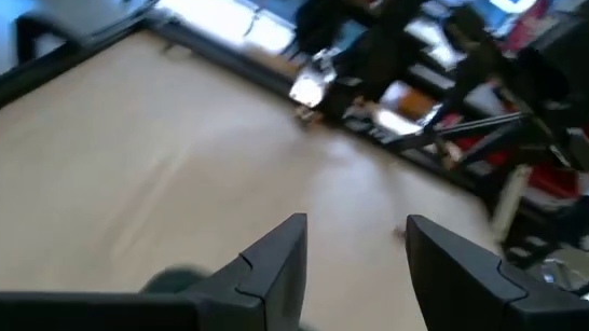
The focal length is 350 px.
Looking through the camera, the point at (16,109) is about 38.4 centimetres away.
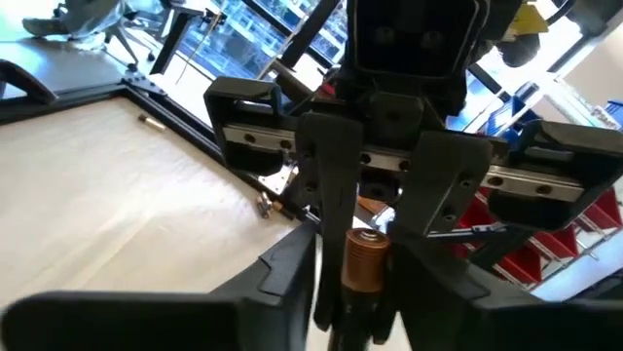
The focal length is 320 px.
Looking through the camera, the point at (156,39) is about 237.2 centimetres away.
